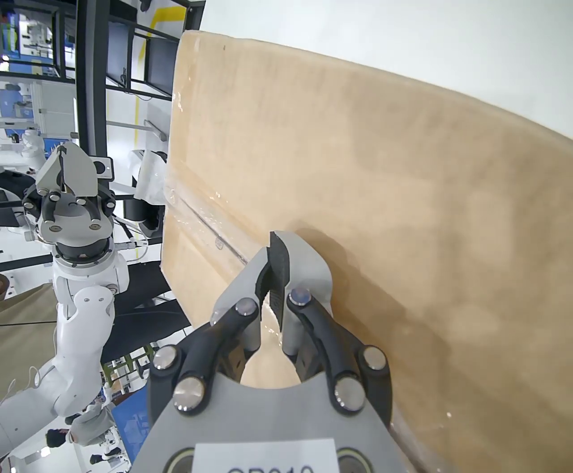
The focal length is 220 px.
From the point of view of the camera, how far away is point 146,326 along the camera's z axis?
0.788 metres

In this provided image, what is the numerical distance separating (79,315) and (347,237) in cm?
41.2

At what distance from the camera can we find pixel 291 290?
0.090 m

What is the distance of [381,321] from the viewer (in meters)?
0.109

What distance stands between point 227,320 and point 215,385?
21mm

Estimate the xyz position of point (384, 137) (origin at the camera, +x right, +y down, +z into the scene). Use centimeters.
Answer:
(4.8, -4.6, 9.6)

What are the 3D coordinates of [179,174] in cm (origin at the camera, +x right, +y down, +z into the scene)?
(-9.7, -6.1, 20.8)

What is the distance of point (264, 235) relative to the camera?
0.154m

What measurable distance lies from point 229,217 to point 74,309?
329 millimetres

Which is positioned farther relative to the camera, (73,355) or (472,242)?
(73,355)

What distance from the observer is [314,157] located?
0.120 m

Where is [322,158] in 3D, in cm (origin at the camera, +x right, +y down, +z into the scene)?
(2.4, -4.3, 11.7)

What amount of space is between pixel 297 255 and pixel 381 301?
50 millimetres

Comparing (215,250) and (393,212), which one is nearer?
(393,212)

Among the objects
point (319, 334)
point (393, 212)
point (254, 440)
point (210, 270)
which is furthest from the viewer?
point (210, 270)

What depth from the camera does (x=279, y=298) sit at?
10.2cm

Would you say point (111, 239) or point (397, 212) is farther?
point (111, 239)

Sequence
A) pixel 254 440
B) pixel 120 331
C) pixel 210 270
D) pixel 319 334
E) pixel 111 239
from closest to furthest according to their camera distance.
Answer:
1. pixel 254 440
2. pixel 319 334
3. pixel 210 270
4. pixel 111 239
5. pixel 120 331

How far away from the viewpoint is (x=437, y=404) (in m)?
0.096

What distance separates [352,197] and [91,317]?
0.424 m

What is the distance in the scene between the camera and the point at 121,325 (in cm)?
74.0

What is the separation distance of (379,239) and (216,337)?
0.273ft

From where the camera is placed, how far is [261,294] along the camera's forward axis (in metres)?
0.096
